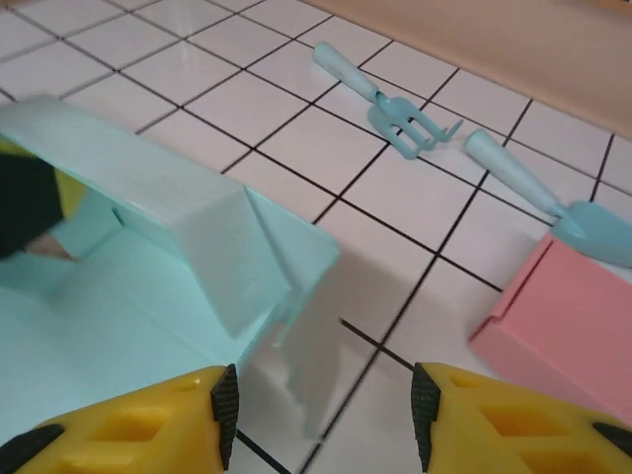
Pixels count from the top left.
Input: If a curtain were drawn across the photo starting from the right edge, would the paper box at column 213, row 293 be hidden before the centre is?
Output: no
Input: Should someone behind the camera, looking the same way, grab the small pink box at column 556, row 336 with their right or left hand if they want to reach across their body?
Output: left
